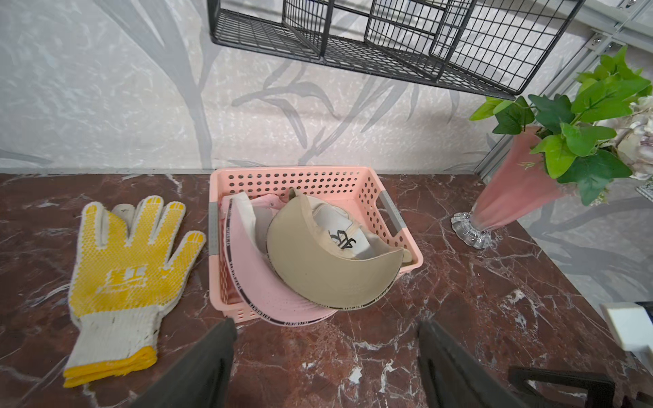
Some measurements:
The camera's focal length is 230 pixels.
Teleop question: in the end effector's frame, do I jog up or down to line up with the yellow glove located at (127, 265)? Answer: Down
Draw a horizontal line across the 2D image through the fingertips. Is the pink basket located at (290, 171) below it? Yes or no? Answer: No
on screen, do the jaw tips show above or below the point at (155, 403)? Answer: Above
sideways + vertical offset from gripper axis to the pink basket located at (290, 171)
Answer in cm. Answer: 6.2 cm left, then 5.0 cm down
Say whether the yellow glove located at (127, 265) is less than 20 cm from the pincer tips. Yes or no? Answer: No
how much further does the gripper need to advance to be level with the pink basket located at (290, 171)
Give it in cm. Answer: Roughly 32.4 cm
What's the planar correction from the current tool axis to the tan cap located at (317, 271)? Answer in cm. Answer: 0.9 cm left, then 10.7 cm down
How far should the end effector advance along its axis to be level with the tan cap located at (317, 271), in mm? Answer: Roughly 150 mm
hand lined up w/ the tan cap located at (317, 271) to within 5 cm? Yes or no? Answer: No
